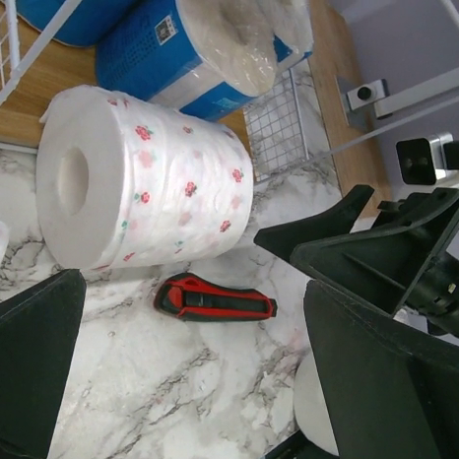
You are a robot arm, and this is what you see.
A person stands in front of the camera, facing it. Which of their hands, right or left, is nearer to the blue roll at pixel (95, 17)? right
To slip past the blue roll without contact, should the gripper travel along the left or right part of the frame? right
